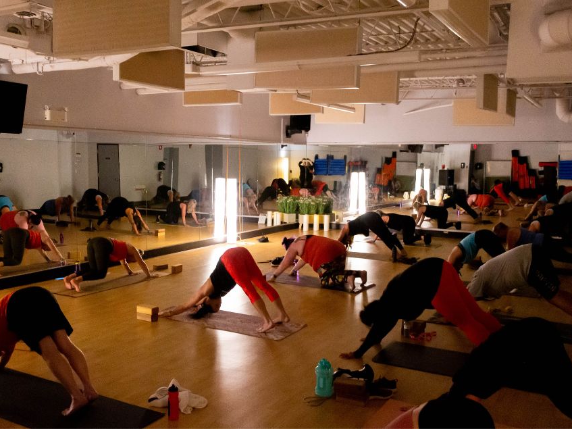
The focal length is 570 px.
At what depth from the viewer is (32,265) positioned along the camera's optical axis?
7623 millimetres

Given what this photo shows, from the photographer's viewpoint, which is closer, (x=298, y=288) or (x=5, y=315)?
(x=5, y=315)

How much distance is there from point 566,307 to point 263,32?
3.87m

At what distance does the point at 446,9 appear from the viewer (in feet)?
10.5

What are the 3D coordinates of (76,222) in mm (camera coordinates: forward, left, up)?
(8256, 3022, -117)

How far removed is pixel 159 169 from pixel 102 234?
162 centimetres

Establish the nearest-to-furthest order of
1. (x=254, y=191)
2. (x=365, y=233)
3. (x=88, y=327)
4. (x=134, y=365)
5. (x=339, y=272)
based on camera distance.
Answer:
(x=134, y=365), (x=88, y=327), (x=339, y=272), (x=365, y=233), (x=254, y=191)

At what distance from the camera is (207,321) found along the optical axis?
5738 millimetres

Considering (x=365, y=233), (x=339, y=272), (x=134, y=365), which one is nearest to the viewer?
(x=134, y=365)

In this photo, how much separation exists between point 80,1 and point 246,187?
8682mm

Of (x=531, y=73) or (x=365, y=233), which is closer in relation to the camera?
(x=531, y=73)

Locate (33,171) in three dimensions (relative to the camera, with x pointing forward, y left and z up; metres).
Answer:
(7.58, 3.35, 0.56)

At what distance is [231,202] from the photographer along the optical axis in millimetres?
11052

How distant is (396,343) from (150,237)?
572 centimetres

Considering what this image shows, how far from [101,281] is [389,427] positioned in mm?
5478

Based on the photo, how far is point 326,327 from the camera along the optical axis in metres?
5.70

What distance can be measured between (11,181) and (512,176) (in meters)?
9.27

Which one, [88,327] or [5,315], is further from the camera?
[88,327]

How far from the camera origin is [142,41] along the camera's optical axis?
323 centimetres

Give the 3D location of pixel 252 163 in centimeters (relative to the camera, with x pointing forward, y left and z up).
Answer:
(1213, 70, 107)

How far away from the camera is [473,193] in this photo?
1229cm

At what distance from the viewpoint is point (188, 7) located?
4.16 meters

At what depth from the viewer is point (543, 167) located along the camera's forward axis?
11402mm
